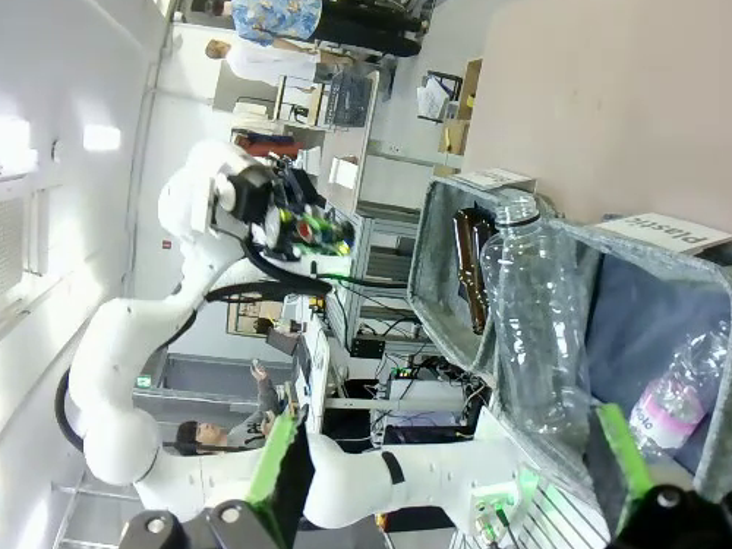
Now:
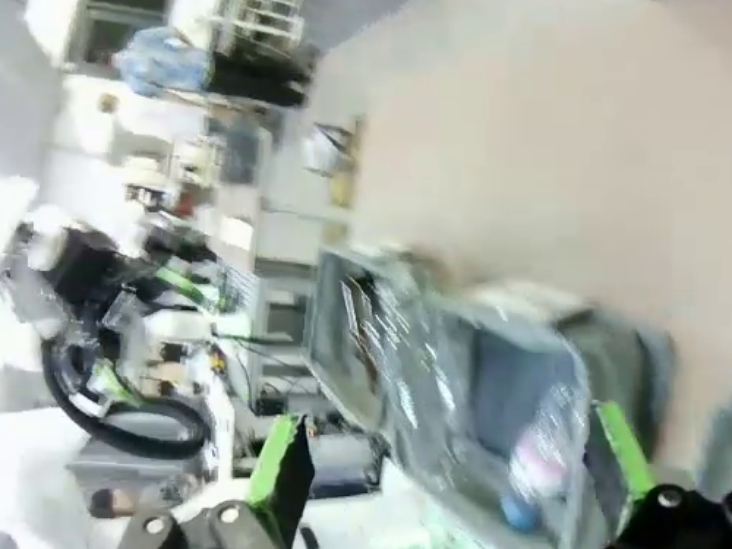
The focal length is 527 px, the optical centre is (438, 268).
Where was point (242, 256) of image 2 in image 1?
[346, 196]
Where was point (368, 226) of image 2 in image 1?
[480, 162]
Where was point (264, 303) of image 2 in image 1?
[366, 244]
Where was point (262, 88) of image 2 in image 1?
[375, 37]
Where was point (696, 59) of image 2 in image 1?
out of view
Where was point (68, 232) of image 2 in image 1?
moved
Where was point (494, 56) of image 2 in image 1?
out of view
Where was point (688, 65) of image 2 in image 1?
out of view
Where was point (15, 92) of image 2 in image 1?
[121, 38]
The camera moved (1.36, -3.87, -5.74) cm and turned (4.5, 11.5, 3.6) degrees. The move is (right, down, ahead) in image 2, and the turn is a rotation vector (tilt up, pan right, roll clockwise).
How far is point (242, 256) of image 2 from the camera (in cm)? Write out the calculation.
Match in image 1: (346, 196)
Lens distortion: too large to triangulate
Depth ≈ 209.3 cm
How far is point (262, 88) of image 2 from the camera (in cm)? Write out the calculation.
Match in image 1: (375, 37)
Lens distortion: too large to triangulate
Depth ≈ 407.4 cm
